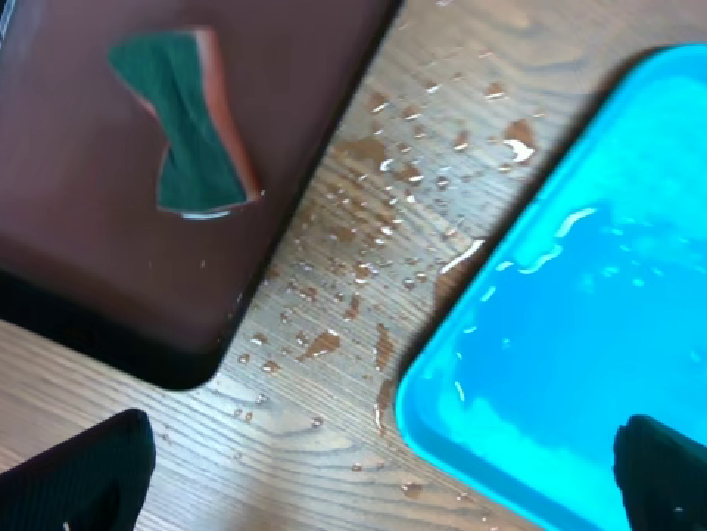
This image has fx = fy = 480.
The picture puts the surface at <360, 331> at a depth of 0.31 metres.
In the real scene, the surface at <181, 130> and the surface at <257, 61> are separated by 0.06 metres, point to point.
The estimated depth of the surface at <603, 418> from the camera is 0.32 metres.
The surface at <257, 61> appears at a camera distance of 0.26 metres.
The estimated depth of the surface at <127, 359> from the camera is 0.28 metres.
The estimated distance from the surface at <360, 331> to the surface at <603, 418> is 0.18 metres.
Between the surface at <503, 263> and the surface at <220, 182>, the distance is 0.17 metres.
